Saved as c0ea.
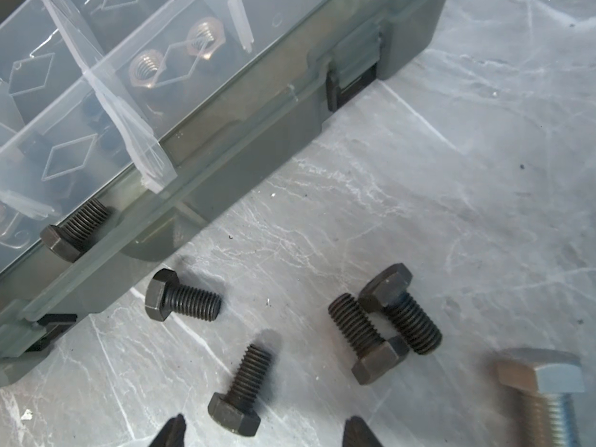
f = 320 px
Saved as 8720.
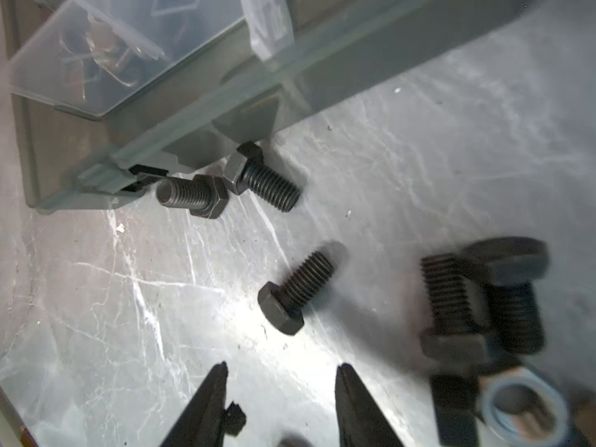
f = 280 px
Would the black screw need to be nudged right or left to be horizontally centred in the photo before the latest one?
right
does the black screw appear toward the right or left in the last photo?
right
